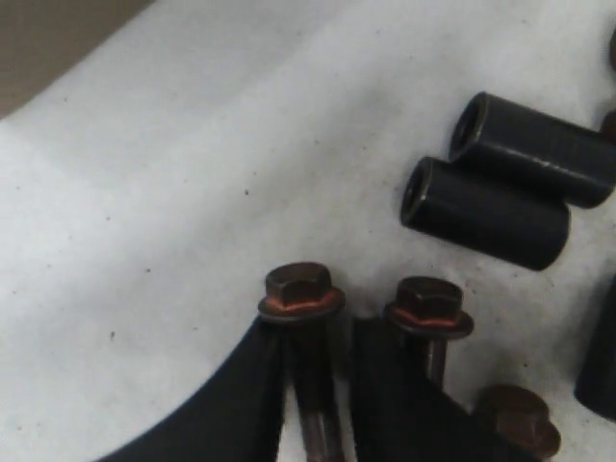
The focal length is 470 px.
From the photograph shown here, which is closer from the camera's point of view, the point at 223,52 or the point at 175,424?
the point at 175,424

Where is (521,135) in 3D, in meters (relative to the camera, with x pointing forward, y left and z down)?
(0.099, -0.044, -0.016)

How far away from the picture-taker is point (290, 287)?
10.0 centimetres

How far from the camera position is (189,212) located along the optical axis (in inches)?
4.45

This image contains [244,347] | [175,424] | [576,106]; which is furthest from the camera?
[576,106]

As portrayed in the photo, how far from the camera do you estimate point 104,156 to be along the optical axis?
4.37 inches

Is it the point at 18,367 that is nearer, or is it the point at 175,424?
the point at 175,424

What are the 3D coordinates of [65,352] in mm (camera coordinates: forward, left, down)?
(115, 58, 34)

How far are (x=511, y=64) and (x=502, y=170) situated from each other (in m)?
0.028

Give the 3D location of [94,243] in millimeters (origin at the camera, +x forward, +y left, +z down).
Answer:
(113, 50, 8)

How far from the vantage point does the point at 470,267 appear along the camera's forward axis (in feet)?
0.384

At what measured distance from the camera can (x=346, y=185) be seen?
0.114 metres

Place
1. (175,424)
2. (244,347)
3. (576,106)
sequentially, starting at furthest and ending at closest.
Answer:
1. (576,106)
2. (244,347)
3. (175,424)

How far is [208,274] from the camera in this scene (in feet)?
0.376

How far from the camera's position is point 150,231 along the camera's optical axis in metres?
0.113

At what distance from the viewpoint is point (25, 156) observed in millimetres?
110

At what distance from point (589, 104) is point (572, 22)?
0.020m

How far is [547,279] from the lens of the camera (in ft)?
0.388

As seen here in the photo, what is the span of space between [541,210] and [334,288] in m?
0.047

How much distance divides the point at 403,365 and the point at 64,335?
80mm

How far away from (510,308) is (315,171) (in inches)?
2.33

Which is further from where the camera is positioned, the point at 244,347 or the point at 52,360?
the point at 52,360
